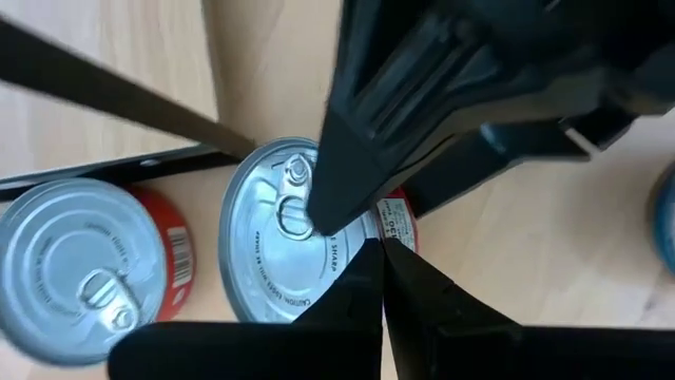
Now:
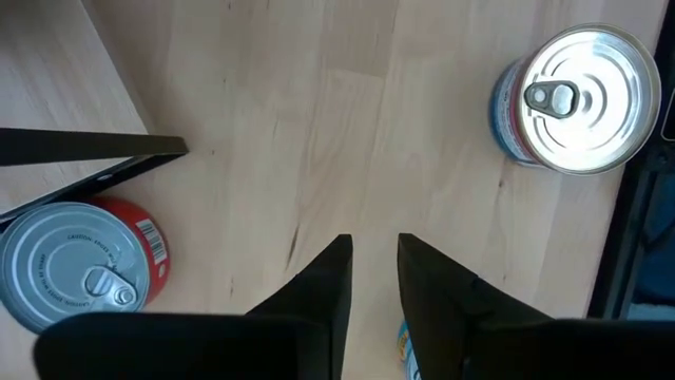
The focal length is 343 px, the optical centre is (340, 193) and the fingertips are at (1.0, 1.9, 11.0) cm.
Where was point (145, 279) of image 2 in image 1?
[155, 302]
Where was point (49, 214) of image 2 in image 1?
[74, 191]
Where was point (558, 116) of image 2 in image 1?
out of view
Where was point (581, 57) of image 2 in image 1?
out of view
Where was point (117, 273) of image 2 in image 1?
[126, 286]
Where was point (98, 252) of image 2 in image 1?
[112, 253]
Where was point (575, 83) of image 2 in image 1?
out of view
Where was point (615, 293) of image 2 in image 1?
out of view
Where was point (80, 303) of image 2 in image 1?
[69, 311]
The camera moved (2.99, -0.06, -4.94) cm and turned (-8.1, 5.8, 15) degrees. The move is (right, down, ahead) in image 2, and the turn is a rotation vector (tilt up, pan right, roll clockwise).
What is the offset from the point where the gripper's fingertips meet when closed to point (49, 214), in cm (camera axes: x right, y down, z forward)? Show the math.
In image 1: (74, 191)
Lens distortion: small
Without the rotation = (74, 191) rotated by (8.1, -5.8, -15) degrees = (18, 220)
Shift in x = 18 - 49 = -31 px
Pixels from centre = 18 - 340 = -322 px
Depth = (focal length · move right - pixels from centre · move ahead) / shift = (343 · 2.99 - (-322) · (-4.94)) / (-31) = (1025.57 - 1590.68) / (-31) = -565.11 / (-31) = 18.2 cm
Right of the camera ≈ -15.7 cm
Down from the camera ≈ 1.1 cm
From the fingertips = (right, down, depth) - fingertips = (-15.7, 1.1, 18.2) - (1.0, 1.9, 11.0) = (-16.7, -0.8, 7.2) cm
Is that point where the fingertips would close? no
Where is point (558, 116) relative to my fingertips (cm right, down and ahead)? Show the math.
In image 1: out of view, so can't triangulate
Estimated depth ≈ 19.0 cm
Right of the camera = (x - centre x) · depth / focal length = (558 - 340) · 19.0 / 343 = 12.1 cm
Down from the camera = (y - centre y) · depth / focal length = (116 - 193) · 19.0 / 343 = -4.3 cm
From the fingertips = (right, down, depth) - fingertips = (12.1, -4.3, 19.0) - (1.0, 1.9, 11.0) = (11.1, -6.2, 8.0) cm
Is that point where the fingertips would close? no
